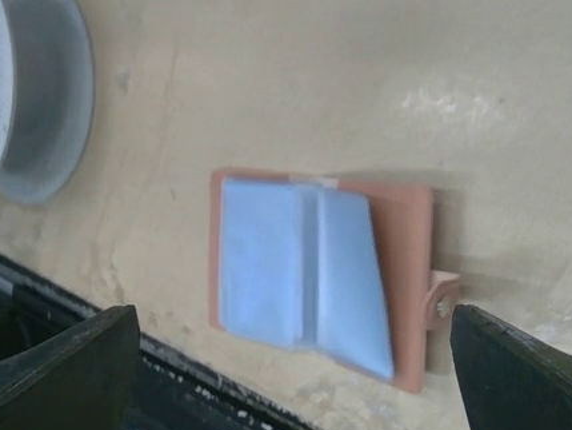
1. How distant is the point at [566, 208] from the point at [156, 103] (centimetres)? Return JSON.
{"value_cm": 27.6}
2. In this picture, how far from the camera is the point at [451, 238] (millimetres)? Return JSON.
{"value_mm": 291}
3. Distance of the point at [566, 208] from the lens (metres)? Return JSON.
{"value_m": 0.259}
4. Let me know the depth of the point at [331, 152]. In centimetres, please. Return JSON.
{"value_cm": 32.9}
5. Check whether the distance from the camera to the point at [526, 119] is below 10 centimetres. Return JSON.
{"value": false}
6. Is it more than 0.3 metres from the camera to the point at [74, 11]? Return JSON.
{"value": true}
